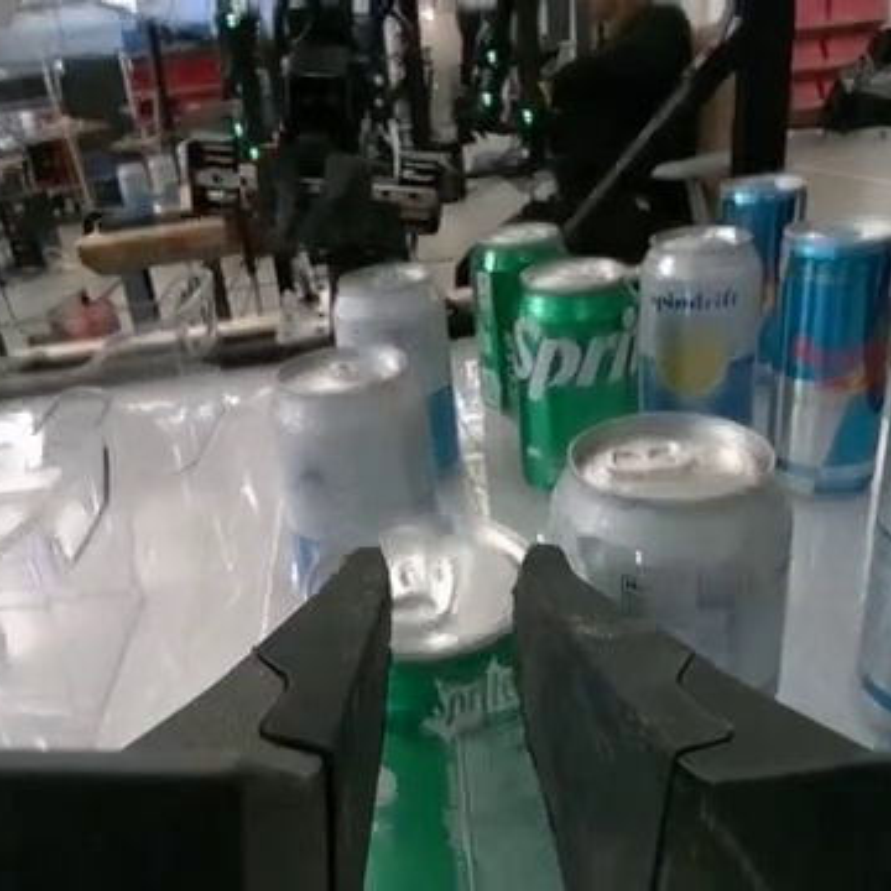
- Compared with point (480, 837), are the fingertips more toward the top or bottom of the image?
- The fingertips are closer to the top edge than point (480, 837).
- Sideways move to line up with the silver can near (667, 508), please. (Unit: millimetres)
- My estimate is 60 mm right.
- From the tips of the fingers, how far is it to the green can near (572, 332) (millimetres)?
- Approximately 311 mm.
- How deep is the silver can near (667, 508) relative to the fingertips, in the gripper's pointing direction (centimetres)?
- I'd say 8.8 cm.
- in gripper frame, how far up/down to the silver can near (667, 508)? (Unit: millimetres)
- The gripper should go 26 mm down.
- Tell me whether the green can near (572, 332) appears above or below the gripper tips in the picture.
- In the picture, the green can near (572, 332) is above the gripper tips.
